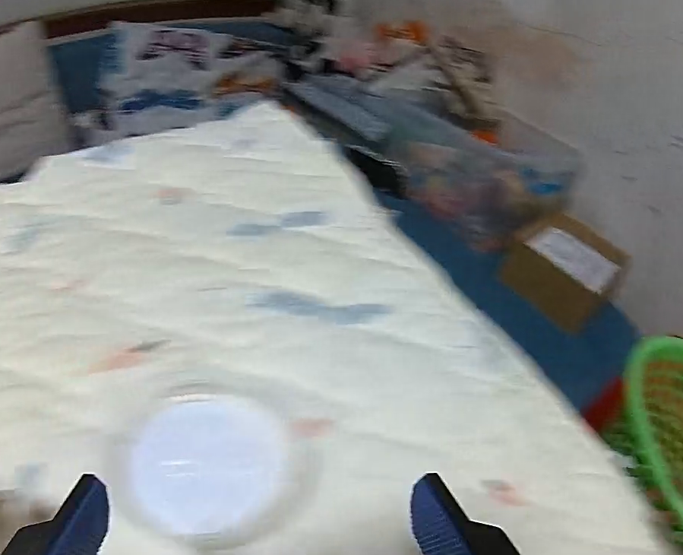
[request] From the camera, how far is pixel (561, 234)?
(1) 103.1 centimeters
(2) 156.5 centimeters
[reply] (1) 103.1 centimeters
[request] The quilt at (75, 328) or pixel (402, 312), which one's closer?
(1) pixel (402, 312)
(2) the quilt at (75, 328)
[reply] (2) the quilt at (75, 328)
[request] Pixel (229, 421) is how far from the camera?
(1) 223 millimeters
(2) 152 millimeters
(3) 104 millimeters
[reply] (1) 223 millimeters
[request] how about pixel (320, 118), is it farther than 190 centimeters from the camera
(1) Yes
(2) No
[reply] (2) No
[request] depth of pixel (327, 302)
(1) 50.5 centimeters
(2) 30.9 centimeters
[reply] (2) 30.9 centimeters
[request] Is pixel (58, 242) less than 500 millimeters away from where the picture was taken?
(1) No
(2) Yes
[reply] (2) Yes
